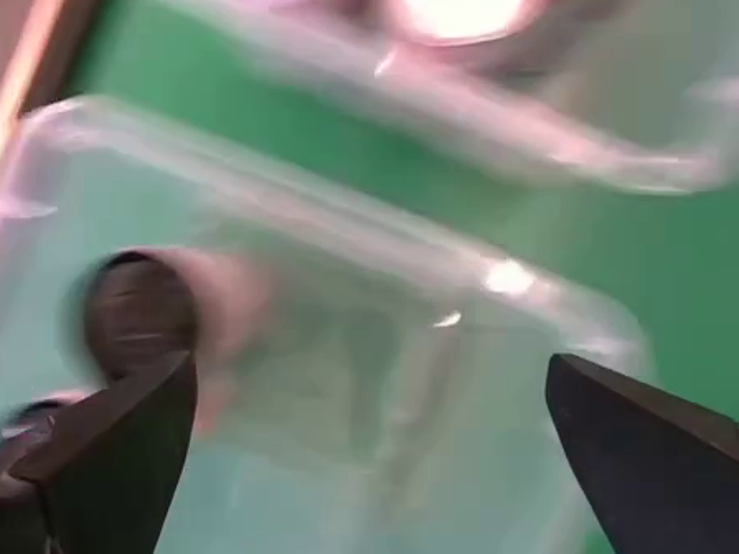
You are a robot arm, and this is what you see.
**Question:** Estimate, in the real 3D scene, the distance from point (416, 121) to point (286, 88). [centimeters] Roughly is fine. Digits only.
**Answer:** 9

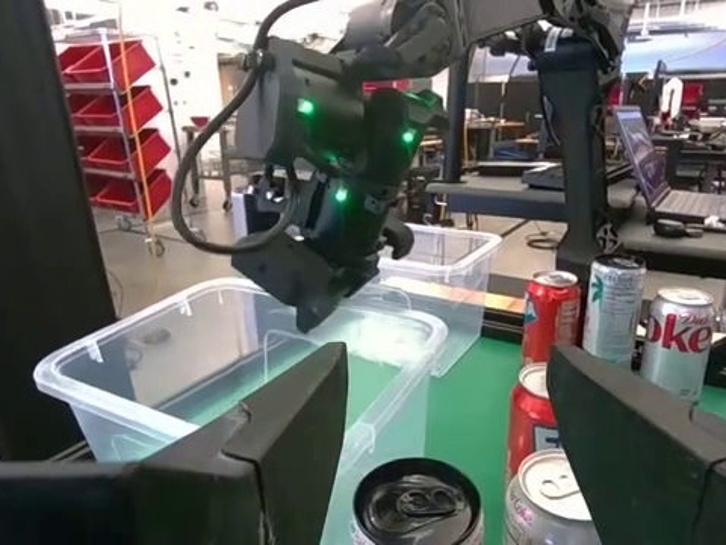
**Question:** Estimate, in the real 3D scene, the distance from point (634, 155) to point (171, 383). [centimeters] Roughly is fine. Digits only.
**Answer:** 110

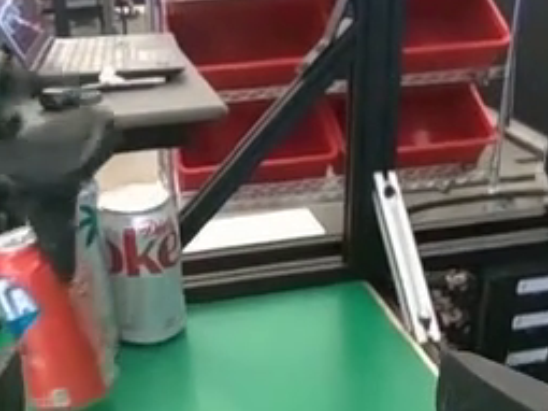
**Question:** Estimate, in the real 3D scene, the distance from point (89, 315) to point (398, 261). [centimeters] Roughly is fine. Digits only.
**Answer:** 29

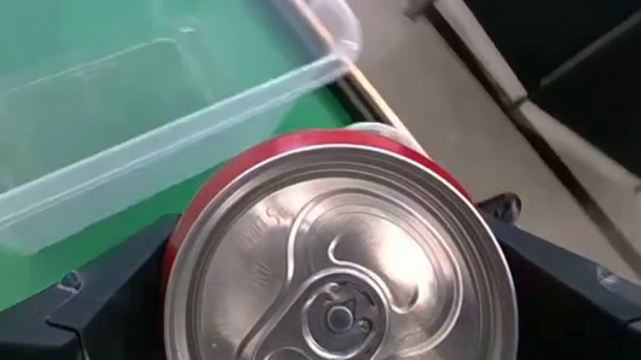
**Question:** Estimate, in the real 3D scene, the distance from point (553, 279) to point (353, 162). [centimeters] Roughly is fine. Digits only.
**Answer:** 4

